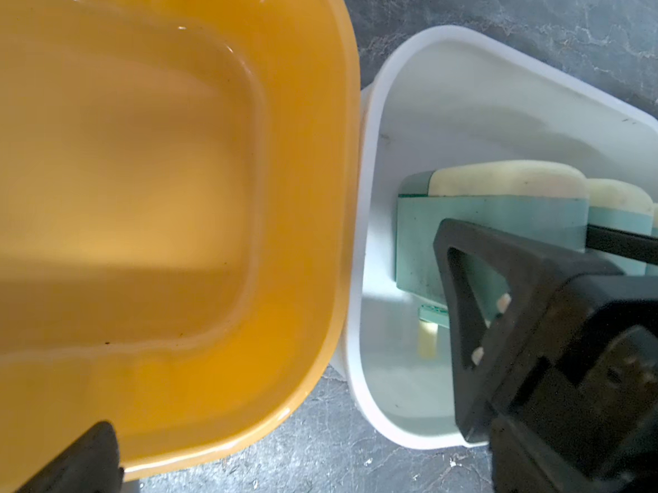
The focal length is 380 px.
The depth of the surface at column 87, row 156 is 5.6 inches.
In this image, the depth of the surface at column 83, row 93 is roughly 5.5 inches.
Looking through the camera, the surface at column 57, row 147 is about 5.4 inches away.
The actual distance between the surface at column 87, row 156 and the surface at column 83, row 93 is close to 0.9 inches.
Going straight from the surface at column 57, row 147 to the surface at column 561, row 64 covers 13.3 inches.
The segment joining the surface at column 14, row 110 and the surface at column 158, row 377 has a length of 4.3 inches.
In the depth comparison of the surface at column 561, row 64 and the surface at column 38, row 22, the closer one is the surface at column 38, row 22.
